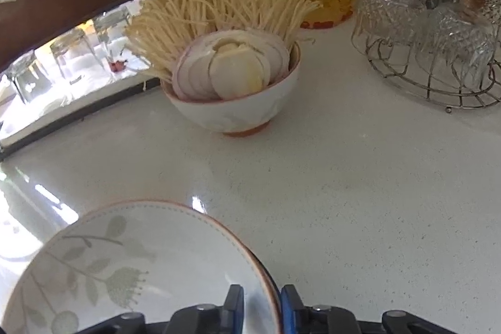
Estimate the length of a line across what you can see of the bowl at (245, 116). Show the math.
Actual size ~ 9.2 cm
Edges: (183, 115), (297, 82)
Size in pixels = sqrt((297 - 183)**2 + (115 - 82)**2) = 119 px
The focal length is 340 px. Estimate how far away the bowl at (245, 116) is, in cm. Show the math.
Depth = focal length * actual size / size in pixels = 340 * 9.2 / 119 = 26.3 cm
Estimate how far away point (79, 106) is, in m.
0.36
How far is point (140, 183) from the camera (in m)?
0.29
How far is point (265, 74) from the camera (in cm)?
22.8
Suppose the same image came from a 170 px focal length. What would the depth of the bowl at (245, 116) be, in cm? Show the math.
Depth = focal length * actual size / size in pixels = 170 * 9.2 / 119 = 13.1 cm
